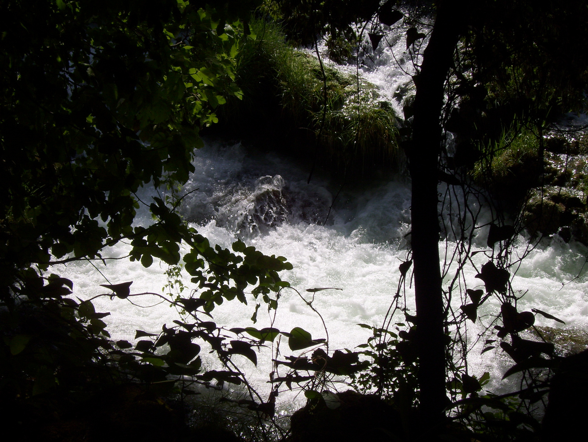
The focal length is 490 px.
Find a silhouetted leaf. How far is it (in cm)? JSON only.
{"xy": [530, 365], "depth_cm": 83.9}
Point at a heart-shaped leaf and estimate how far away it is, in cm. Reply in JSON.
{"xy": [494, 278], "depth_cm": 102.2}
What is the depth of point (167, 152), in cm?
102.8
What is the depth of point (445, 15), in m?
0.981
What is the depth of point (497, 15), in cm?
104.5
